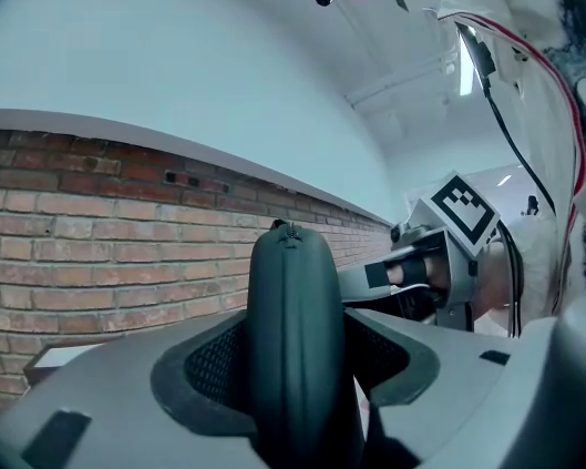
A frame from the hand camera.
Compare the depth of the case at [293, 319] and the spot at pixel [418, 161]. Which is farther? I'd go with the spot at pixel [418, 161].
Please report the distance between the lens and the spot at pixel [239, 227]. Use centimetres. The depth is 61.1 centimetres.
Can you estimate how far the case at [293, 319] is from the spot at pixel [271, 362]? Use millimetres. Roughly 26 millimetres in a straight line.
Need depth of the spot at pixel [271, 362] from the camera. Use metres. It's 0.078 metres away.
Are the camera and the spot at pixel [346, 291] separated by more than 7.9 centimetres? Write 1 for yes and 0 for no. 1
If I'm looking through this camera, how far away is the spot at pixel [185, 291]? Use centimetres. It's roughly 43.9 centimetres from the lens.
